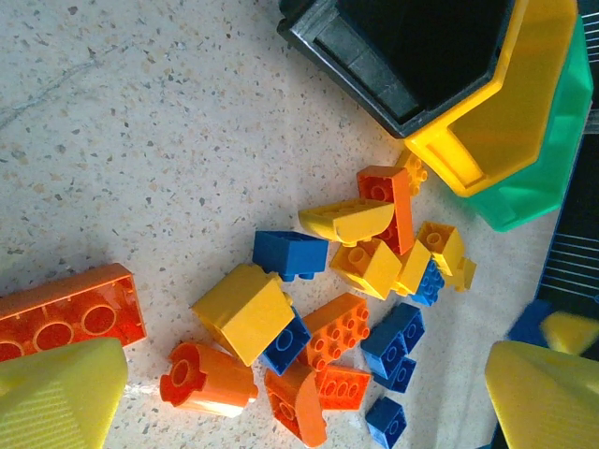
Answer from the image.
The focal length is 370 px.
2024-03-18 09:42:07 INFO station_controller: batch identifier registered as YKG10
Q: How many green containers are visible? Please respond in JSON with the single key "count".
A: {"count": 1}
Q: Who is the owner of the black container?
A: The photograph cannot reveal that.
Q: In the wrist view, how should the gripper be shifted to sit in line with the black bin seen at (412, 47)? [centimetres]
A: Just 7.5 centimeters right and 6.8 centimeters up.
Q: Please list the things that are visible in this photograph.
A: The photograph shows orange, yellow and blue toy bricks, black, yellow and green containers, a speckled surface, and yellow gripper fingers at the lower edges.
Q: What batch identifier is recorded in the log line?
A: YKG10
